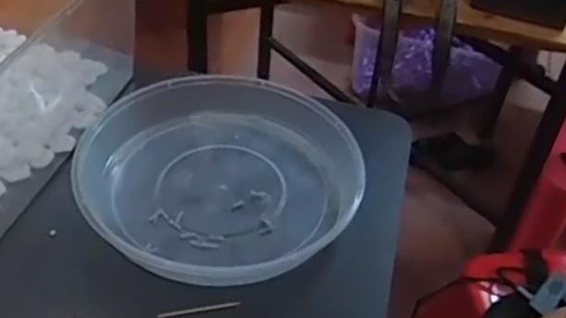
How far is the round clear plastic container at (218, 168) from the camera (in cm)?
54.2
